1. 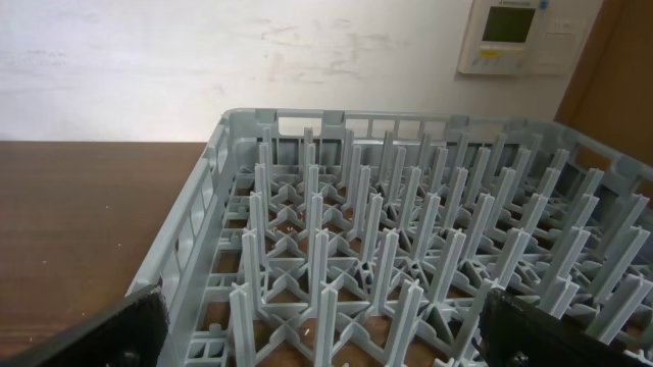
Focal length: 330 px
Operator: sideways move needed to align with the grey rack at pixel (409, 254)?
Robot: 8.8 cm right
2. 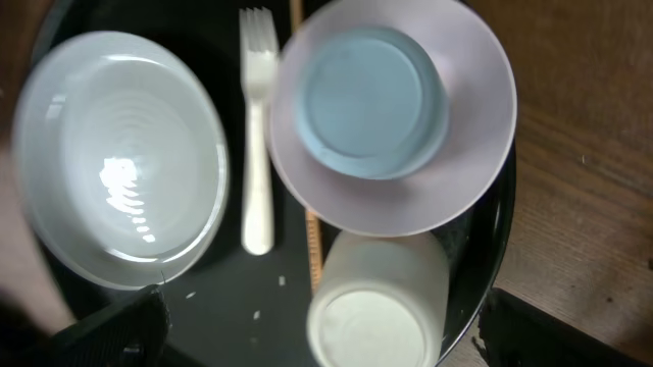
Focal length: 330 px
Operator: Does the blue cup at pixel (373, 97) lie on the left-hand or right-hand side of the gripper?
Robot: right
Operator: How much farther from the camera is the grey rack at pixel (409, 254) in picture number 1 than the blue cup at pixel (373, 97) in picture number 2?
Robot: 21.8 cm
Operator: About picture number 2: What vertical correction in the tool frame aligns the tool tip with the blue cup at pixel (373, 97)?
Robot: 4.8 cm up
